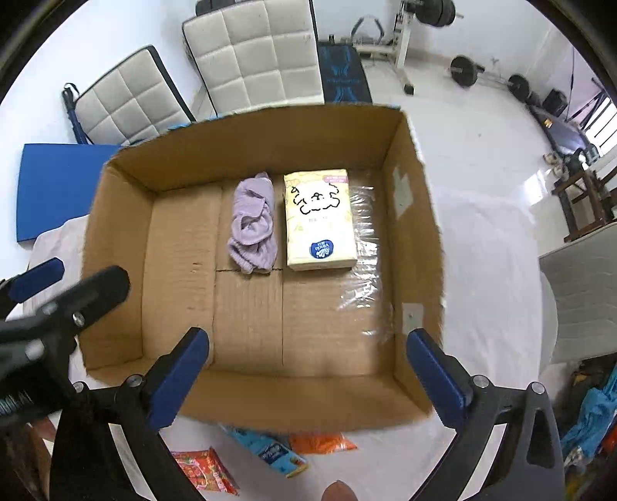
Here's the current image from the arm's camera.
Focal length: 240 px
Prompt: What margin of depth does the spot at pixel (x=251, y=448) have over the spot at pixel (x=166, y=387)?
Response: 154 mm.

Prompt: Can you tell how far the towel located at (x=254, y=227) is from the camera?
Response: 244 mm.

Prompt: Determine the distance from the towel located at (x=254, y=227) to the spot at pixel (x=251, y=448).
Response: 264 mm.

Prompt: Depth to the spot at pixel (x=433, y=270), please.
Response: 161 mm.

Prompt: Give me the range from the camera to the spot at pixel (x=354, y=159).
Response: 261 mm.

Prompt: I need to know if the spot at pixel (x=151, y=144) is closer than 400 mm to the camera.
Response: Yes.

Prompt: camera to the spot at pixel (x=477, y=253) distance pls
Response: 256 mm.

